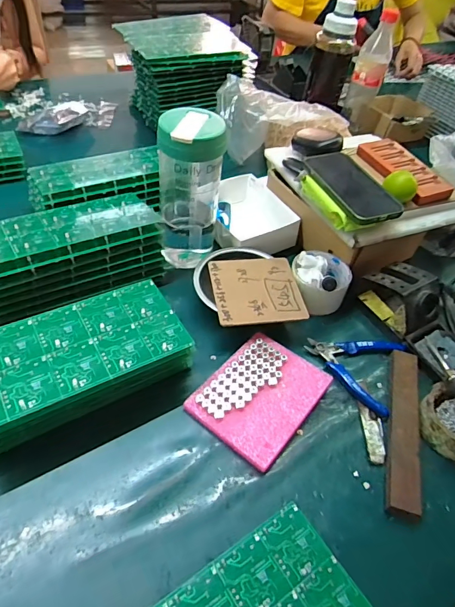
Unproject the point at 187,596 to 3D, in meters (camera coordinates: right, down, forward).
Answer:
(-0.032, 0.236, 0.332)

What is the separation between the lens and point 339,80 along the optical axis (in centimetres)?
97.7

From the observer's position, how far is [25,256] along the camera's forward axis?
1.546 ft

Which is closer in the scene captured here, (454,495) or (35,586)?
(35,586)

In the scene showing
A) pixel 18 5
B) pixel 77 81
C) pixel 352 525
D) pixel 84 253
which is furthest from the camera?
pixel 77 81

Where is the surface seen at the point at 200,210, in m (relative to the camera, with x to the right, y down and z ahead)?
(-0.041, -0.138, 0.611)

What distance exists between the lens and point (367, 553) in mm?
379

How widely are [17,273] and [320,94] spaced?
84.3cm

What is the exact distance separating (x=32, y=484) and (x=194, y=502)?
15.5 centimetres

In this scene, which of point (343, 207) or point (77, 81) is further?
point (77, 81)

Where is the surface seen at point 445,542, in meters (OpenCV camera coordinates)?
(0.207, 0.227, 0.391)

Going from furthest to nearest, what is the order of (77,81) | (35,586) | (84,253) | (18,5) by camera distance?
(77,81)
(18,5)
(84,253)
(35,586)

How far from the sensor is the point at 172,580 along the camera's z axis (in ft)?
1.127

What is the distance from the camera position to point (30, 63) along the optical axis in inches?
41.69

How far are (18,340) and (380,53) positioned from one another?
90.4cm

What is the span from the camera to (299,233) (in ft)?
2.163

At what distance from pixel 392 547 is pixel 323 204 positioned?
0.402 meters

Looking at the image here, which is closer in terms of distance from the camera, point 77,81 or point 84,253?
point 84,253

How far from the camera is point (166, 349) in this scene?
0.422m

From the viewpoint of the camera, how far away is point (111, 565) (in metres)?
0.350

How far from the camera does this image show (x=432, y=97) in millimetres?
1118

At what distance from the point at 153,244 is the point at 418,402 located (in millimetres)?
386

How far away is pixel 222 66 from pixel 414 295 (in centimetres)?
65.0
